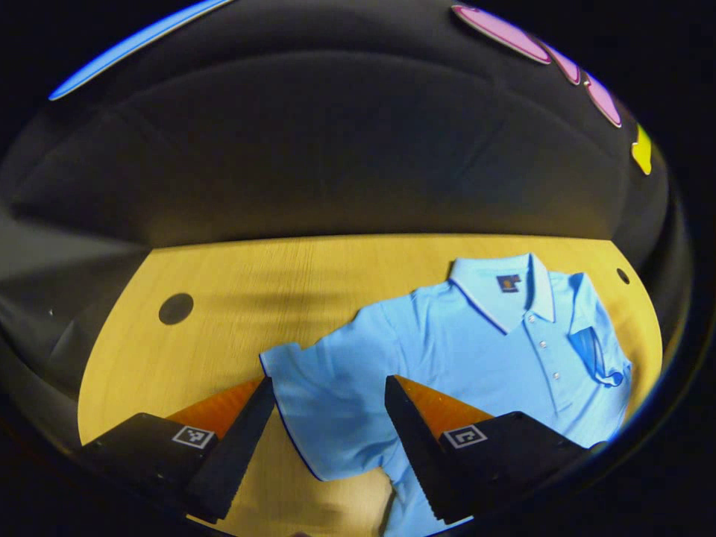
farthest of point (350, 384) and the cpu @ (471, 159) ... No cpu visible.
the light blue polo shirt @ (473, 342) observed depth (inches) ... 8.3
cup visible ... NO.
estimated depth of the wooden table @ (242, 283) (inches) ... 10.9
